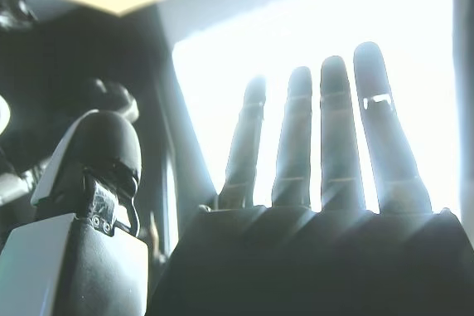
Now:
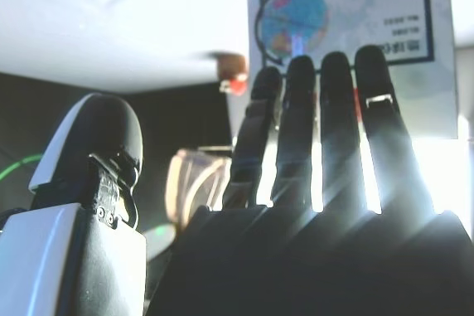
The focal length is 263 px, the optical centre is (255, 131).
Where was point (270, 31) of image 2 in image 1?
out of view
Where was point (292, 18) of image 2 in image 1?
out of view
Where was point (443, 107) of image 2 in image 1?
out of view
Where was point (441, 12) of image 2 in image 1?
out of view
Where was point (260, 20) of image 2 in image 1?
out of view
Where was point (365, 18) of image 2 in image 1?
out of view
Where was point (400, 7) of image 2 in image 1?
out of view
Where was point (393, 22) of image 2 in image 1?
out of view
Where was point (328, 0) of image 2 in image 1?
out of view
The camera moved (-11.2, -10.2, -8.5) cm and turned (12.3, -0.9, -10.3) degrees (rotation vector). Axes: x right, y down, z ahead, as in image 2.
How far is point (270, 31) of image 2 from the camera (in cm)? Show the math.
Match in image 1: out of view, so can't triangulate
Depth ≈ 22.3 cm
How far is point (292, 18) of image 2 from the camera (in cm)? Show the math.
Match in image 1: out of view, so can't triangulate
Depth ≈ 21.7 cm
